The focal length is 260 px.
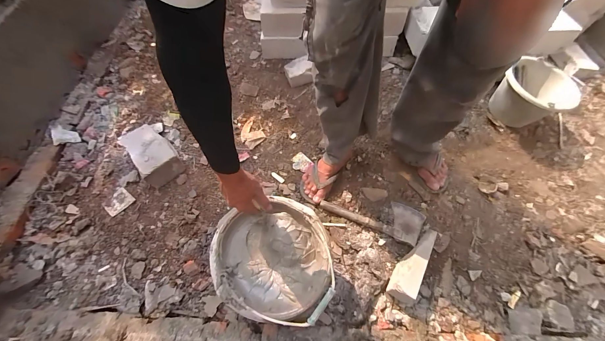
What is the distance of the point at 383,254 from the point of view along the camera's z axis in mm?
763

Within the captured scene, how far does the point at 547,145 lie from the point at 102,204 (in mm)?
1533

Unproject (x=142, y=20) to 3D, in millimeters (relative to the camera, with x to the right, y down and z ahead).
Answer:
(-745, -698, 1230)

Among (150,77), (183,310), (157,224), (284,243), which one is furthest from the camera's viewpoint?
(150,77)

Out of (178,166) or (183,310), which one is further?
(178,166)

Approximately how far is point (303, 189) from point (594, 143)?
1044 mm

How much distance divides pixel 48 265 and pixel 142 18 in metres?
1.090

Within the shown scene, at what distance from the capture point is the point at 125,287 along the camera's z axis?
718 mm

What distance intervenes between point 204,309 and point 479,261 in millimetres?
767

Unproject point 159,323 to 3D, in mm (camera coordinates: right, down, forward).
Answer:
(-347, 371, 641)

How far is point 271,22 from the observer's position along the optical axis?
3.502 feet

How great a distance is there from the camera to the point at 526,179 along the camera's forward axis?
2.890ft

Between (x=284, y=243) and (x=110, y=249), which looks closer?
(x=284, y=243)

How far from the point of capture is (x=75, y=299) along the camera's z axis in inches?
27.17

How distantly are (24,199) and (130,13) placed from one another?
94.4cm

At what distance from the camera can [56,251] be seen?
75.2 cm

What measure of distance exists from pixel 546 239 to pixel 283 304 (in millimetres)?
787

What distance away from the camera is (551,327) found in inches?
26.29

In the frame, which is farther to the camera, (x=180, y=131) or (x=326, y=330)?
(x=180, y=131)

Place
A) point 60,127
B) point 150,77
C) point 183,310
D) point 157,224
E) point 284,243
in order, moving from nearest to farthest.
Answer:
point 284,243
point 183,310
point 157,224
point 60,127
point 150,77

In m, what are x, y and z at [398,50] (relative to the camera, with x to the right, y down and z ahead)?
(0.394, -0.492, 1.076)

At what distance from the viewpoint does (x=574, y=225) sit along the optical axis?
0.786 meters

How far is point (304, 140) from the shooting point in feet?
3.142
